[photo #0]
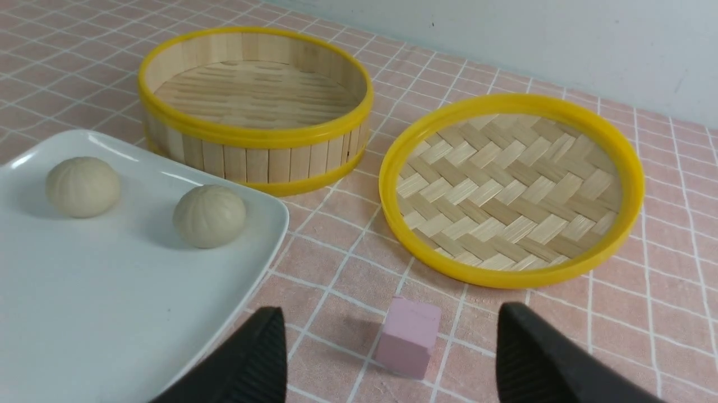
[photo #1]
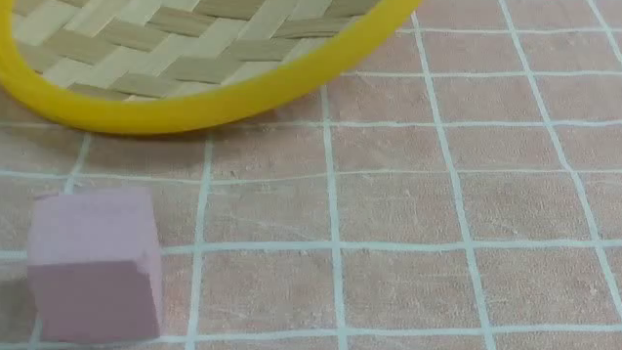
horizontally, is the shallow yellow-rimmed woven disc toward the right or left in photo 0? Right.
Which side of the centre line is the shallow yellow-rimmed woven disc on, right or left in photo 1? Left.
